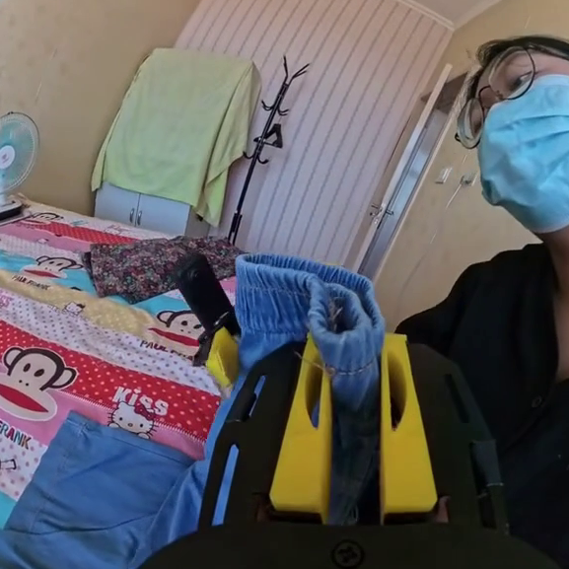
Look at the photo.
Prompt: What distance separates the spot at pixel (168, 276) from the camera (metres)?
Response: approximately 0.820 metres

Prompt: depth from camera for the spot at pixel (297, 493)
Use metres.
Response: approximately 0.056 metres

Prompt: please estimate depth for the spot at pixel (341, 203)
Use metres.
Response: approximately 2.181 metres

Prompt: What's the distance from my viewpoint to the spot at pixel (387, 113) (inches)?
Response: approximately 73.2 inches

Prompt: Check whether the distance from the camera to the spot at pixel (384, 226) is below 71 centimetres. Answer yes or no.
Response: no

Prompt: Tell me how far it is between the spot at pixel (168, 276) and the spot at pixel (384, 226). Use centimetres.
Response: approximately 128.2 centimetres

